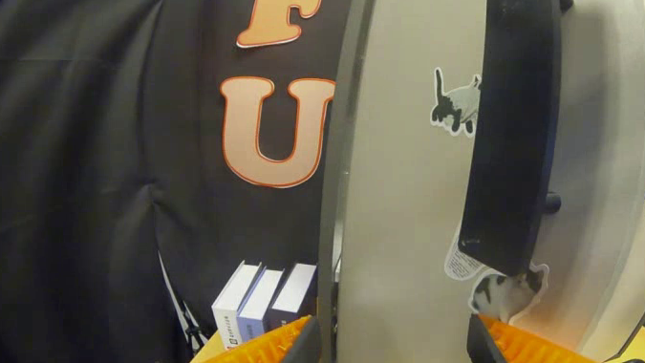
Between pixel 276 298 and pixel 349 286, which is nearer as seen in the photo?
pixel 349 286

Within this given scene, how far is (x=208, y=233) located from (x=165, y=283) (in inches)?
9.82

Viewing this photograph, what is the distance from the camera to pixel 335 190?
30.4 centimetres

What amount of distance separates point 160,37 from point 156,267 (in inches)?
29.21

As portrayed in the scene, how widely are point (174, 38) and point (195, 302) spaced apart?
0.890 m

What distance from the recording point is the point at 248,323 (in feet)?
1.125

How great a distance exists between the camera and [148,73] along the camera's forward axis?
715 millimetres

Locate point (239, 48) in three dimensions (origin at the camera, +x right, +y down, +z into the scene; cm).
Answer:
(-24.8, -40.3, 74.7)

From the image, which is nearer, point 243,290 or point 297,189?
point 243,290

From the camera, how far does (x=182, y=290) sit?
0.843 meters

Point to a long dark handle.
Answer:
(514, 106)

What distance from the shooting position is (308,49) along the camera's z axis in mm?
722

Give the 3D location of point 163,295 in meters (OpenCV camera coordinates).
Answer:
(-0.525, 0.393, 0.812)

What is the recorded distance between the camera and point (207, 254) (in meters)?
0.854

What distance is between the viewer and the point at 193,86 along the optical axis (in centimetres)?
77.2

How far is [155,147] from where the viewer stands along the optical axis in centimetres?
75.6

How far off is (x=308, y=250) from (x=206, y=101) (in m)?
0.541
